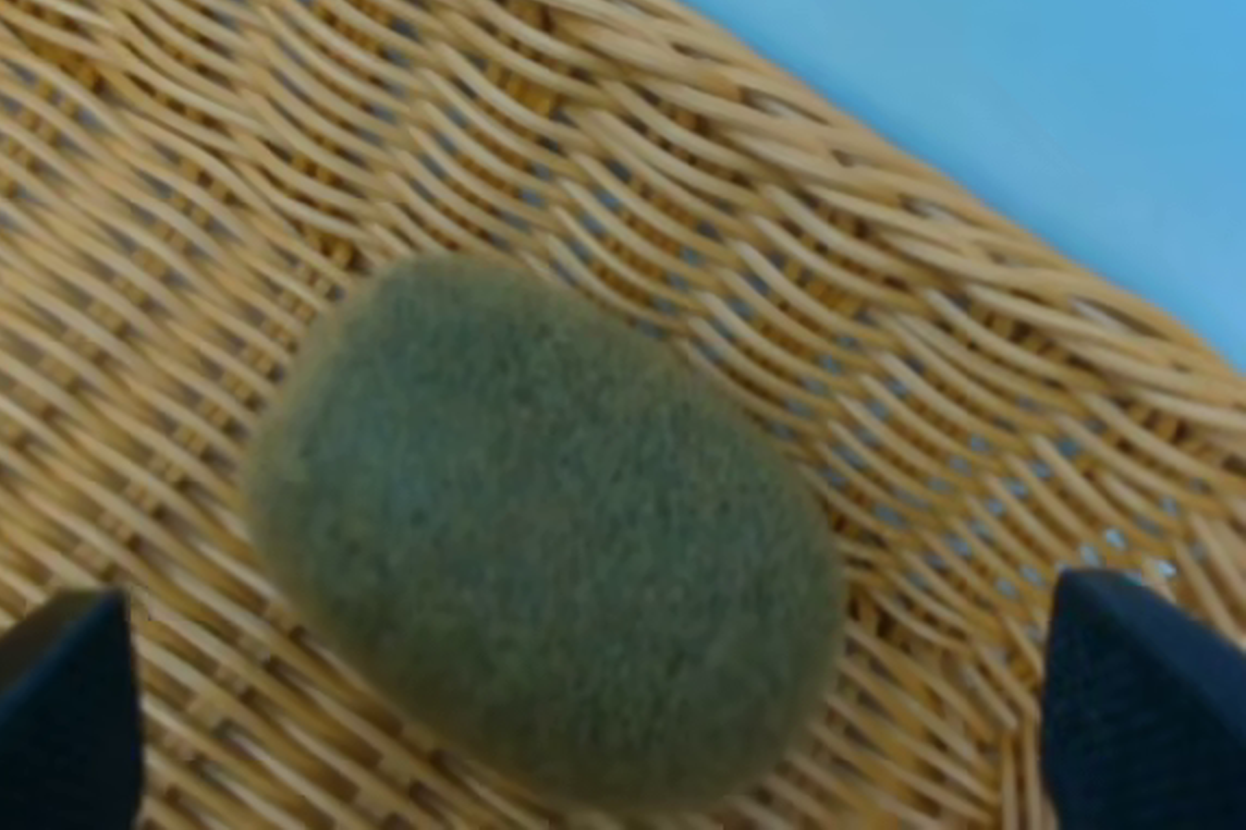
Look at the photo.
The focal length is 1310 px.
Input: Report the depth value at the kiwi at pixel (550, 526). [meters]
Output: 0.149 m
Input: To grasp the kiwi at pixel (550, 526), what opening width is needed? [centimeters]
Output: 7.4 cm
